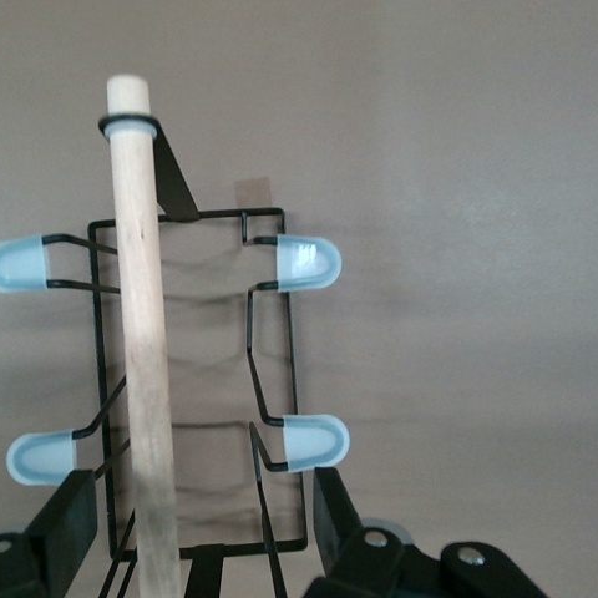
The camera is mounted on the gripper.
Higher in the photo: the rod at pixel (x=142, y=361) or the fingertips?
the rod at pixel (x=142, y=361)
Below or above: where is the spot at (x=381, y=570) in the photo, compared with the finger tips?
below
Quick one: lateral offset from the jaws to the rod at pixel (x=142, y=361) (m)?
left: 0.018
